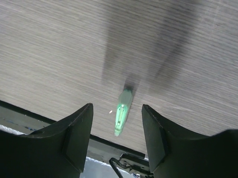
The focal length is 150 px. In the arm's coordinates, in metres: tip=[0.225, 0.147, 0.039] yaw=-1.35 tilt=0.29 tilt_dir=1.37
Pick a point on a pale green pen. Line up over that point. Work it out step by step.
Pale green pen: pixel (123, 109)
Spot straight below the gripper: (118, 102)
Offset right in the image ≈ 0.007 m
Offset up in the image ≈ -0.005 m
Image right, in the arm's axes = (cos(yaw), sin(yaw)) = (cos(-1.35), sin(-1.35)) = (0.219, -0.976)
Image up, in the arm's axes = (-sin(yaw), cos(yaw)) = (0.976, 0.219)
Move = offset right × image right + offset up × image up = 0.007 × (0.219, -0.976) + (-0.005) × (0.976, 0.219) = (-0.003, -0.008) m
Goal = tip + move = (0.225, 0.147) + (-0.003, -0.008) = (0.222, 0.139) m
Distance to move = √((-0.003)² + (-0.008)²) = 0.009 m
Lined up before the move (within 0.02 m)? 0.009 < 0.02, so yes
